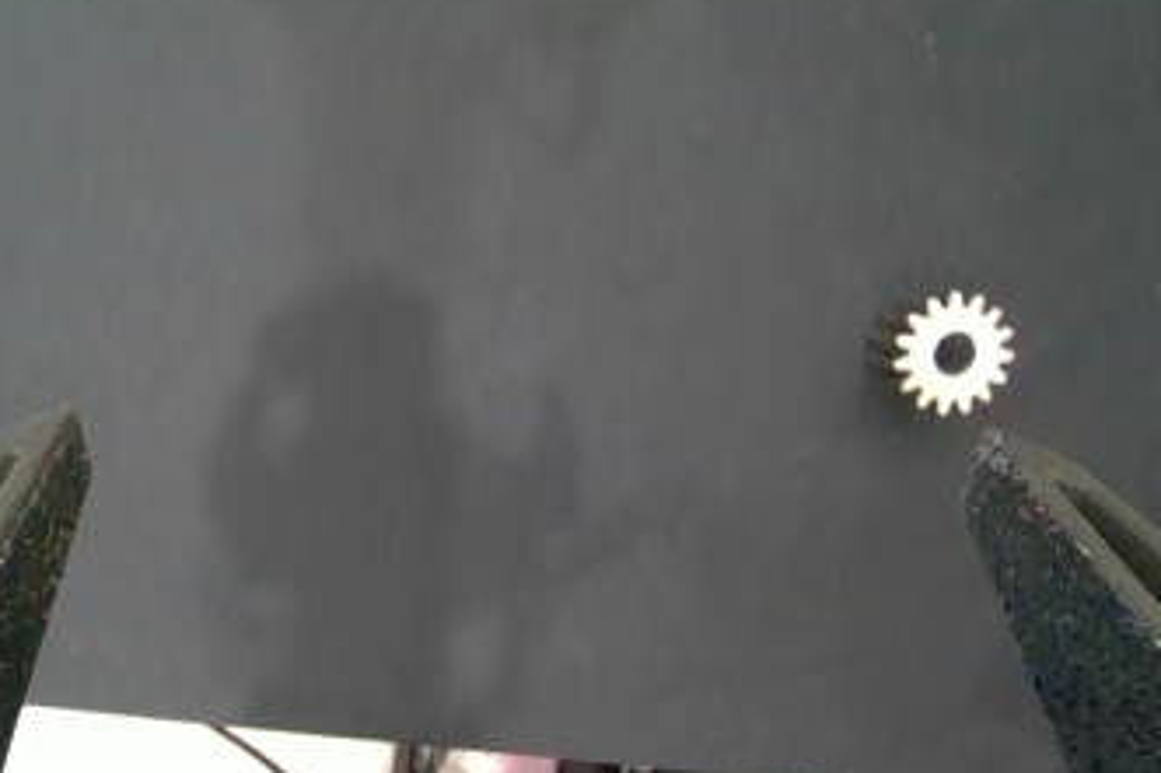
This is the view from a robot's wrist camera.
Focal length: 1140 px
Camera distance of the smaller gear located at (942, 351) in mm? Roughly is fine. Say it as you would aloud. three hundred ninety-nine millimetres
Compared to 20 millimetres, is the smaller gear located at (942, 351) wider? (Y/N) Y
